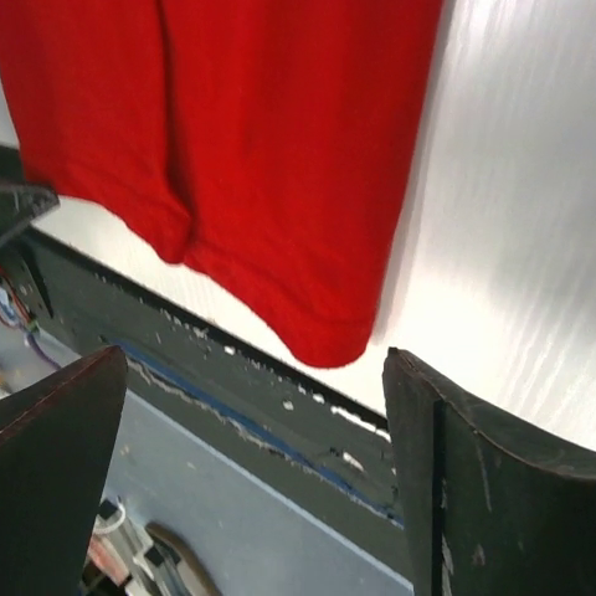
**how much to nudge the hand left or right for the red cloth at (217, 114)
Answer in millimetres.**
left 13 millimetres

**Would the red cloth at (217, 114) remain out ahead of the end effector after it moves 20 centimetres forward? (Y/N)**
N

